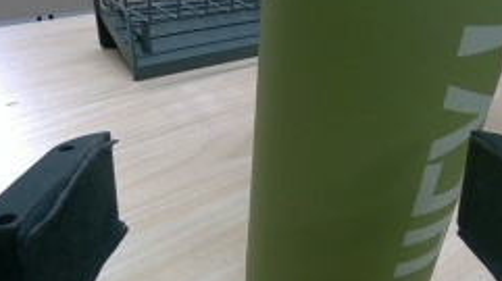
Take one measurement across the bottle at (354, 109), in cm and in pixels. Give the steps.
Actual size ≈ 6.0 cm
Opposite edges: (257, 96), (480, 127)
Size in the image = sqrt((480 - 257)^2 + (127 - 96)^2) = 225 px
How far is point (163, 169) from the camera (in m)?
0.27
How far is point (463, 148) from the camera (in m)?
0.12
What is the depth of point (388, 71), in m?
0.10
